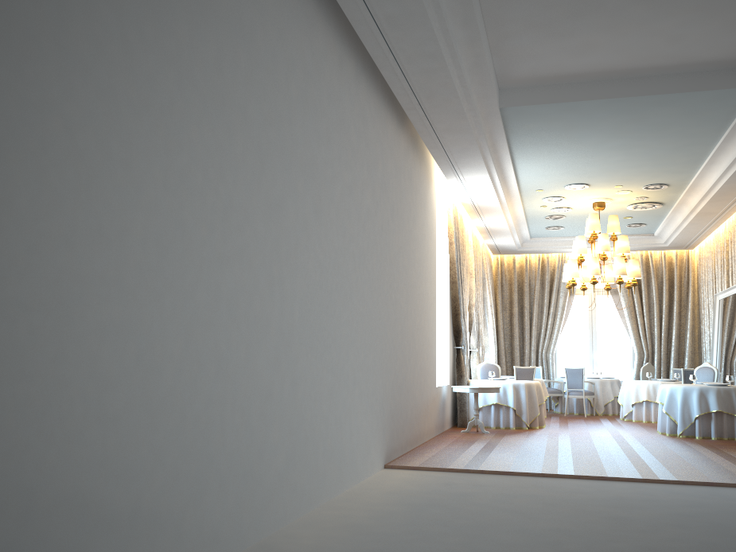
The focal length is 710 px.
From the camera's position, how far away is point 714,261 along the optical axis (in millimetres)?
15803

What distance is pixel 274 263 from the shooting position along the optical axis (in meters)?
4.95

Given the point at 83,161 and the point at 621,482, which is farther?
the point at 621,482

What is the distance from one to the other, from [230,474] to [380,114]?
16.3ft

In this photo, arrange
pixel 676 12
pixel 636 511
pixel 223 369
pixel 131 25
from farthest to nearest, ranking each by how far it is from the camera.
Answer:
1. pixel 676 12
2. pixel 636 511
3. pixel 223 369
4. pixel 131 25

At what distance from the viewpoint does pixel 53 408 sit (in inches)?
109

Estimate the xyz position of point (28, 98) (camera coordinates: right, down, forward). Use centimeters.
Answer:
(-128, -67, 266)

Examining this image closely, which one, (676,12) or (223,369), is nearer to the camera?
(223,369)

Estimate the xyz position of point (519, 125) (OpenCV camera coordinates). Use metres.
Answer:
(2.02, -2.02, 9.47)

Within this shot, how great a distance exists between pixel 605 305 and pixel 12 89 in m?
24.1

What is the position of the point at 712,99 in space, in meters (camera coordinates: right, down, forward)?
(4.12, -2.11, 8.48)

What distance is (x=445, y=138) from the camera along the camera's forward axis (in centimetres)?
922

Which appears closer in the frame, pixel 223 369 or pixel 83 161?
pixel 83 161

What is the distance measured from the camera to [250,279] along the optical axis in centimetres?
455

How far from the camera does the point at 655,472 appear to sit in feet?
25.0

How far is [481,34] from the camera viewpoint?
6905 millimetres

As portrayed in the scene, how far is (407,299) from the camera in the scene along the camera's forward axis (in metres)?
9.26

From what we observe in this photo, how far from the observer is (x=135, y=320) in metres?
3.31

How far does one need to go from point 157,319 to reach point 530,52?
5.82 m

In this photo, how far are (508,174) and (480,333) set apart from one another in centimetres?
475

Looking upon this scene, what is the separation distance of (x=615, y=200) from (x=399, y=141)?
640 cm

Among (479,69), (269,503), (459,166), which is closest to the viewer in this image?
(269,503)

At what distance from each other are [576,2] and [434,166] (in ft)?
15.9
